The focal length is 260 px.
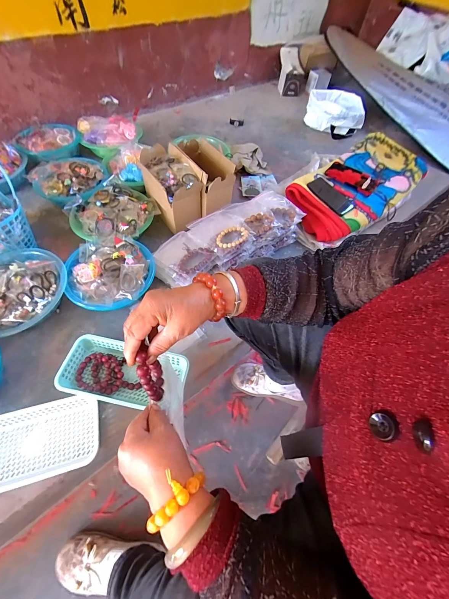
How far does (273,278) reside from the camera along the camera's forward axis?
0.350m

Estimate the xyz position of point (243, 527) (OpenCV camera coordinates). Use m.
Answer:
(0.018, 0.216, 0.252)

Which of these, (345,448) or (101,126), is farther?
(101,126)

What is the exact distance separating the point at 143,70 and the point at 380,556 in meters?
1.643

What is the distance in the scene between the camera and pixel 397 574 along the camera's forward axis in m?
0.198

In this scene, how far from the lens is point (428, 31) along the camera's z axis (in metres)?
1.379

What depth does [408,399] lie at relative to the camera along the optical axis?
0.730ft

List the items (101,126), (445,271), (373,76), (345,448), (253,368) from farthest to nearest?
(373,76), (101,126), (253,368), (345,448), (445,271)

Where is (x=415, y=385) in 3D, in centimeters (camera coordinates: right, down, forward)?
(15.9, 7.2, 21.9)

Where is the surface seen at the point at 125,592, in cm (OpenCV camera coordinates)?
(-15.1, 44.5, 40.5)

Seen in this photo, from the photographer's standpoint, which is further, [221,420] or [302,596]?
[221,420]

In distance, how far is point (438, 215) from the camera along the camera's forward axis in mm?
229

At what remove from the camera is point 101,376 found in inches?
23.35

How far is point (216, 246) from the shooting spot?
0.660 meters

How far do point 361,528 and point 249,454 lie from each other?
0.544 meters

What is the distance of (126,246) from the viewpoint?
691 mm

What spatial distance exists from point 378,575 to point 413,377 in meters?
0.158

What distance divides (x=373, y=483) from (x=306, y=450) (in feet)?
0.460

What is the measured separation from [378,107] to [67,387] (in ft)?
6.107

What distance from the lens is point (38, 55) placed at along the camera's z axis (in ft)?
3.001

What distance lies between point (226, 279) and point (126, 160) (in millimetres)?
798

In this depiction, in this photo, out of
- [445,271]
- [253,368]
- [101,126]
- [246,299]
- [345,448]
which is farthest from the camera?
[101,126]
